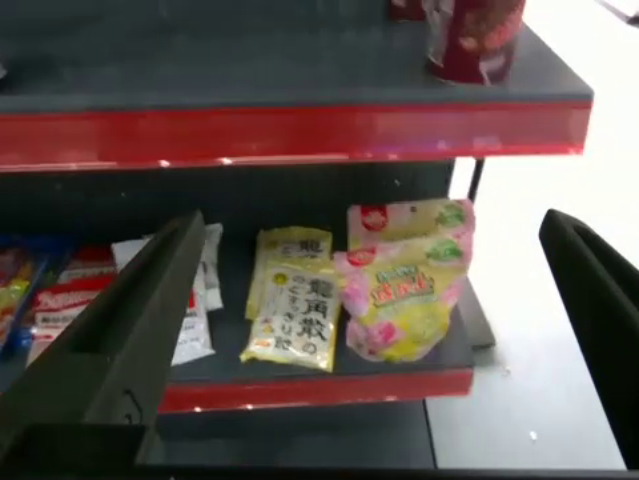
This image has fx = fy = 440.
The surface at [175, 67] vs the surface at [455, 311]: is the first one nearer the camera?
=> yes
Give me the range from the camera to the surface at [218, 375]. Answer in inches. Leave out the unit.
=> 25
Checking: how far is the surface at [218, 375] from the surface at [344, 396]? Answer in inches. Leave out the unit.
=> 7
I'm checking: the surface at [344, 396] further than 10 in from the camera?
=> yes
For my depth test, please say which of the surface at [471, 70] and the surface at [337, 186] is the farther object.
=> surface at [337, 186]
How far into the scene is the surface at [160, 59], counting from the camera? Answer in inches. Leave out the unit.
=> 15
